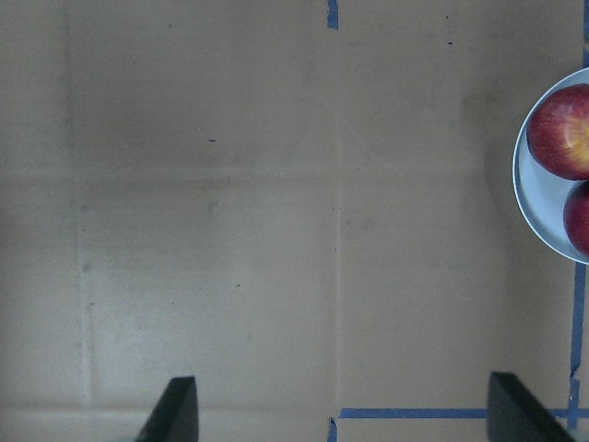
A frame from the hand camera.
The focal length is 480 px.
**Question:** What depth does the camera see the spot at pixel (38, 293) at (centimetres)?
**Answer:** 47.5cm

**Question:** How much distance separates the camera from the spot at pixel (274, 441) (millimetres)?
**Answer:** 482mm

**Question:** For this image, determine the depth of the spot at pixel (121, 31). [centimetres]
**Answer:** 44.6cm

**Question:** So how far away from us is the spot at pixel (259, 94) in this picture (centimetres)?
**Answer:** 44.7cm

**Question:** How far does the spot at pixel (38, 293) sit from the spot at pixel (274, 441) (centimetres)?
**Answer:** 27.7cm

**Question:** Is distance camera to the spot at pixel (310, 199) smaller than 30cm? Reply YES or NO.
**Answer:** NO

